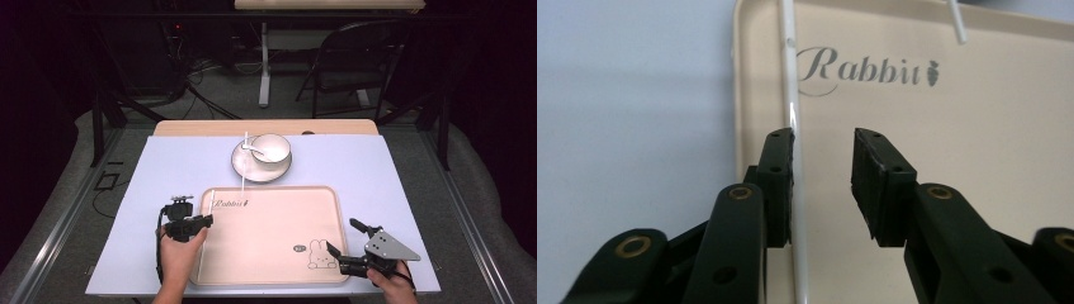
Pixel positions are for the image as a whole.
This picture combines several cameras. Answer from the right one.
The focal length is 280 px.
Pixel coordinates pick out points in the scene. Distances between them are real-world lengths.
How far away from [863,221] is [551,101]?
0.470ft

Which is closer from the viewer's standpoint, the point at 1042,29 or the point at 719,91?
the point at 719,91

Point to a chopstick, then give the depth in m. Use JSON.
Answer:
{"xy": [791, 119], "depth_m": 0.136}

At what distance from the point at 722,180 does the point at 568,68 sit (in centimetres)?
8.0

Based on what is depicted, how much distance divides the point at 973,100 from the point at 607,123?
8.08 inches

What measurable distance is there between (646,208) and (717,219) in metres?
0.07

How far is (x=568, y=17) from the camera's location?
0.12 m

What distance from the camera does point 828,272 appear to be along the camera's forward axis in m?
0.12

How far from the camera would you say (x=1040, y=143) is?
0.19m

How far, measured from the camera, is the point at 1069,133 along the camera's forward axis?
198 mm

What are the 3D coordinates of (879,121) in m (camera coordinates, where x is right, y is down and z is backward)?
(0.042, -0.017, -0.151)

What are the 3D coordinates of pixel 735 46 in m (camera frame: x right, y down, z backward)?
(-0.032, -0.049, -0.129)

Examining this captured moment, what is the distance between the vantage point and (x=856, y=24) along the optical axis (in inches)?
6.49

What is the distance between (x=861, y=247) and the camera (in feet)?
0.42

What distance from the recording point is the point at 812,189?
0.424ft

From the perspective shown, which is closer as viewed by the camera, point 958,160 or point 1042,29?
point 958,160

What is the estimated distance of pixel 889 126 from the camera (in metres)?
0.15

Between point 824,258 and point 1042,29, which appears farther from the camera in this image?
point 1042,29
